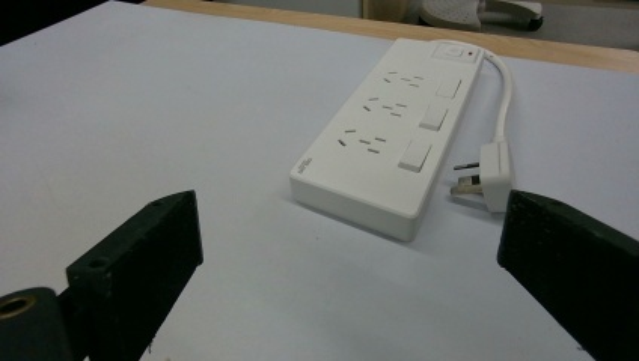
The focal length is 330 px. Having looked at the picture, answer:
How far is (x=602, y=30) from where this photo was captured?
5.414ft

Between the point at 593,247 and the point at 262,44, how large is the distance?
410 mm

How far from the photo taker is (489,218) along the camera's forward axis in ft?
0.669

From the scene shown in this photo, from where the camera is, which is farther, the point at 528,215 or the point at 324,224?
the point at 324,224

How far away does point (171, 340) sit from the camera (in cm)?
17.0

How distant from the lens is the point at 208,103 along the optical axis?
32.8 cm

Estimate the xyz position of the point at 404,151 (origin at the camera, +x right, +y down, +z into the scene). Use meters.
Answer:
(0.057, -0.019, 0.218)

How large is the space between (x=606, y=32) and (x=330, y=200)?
2154mm

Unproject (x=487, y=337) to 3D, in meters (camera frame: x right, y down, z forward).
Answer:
(0.081, 0.076, 0.157)

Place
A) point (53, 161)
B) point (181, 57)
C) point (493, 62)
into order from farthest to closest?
point (181, 57) > point (493, 62) > point (53, 161)

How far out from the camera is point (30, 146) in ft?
0.999

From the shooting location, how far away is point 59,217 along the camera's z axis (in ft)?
0.783

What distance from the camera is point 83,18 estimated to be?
55.3cm

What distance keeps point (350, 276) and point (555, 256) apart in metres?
0.121

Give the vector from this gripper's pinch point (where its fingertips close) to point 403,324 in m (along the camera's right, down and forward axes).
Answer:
(0.034, 0.066, 0.053)

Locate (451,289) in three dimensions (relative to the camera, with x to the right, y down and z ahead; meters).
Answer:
(0.071, 0.059, 0.175)

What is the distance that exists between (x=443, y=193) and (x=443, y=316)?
85 mm

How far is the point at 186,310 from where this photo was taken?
18.0 centimetres

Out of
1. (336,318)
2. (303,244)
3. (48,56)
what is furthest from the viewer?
(48,56)

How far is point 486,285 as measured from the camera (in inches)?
6.88

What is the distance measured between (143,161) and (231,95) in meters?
0.109

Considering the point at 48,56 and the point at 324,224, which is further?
the point at 48,56

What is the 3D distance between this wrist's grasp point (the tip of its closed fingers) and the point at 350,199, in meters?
0.086

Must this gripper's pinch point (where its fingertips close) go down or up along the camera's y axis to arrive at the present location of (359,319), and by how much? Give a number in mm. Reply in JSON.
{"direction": "down", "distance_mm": 66}

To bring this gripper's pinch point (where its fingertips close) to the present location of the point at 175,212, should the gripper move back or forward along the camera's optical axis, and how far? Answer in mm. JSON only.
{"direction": "back", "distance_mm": 32}

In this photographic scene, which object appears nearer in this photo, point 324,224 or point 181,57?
point 324,224

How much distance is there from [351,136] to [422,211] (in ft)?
0.244
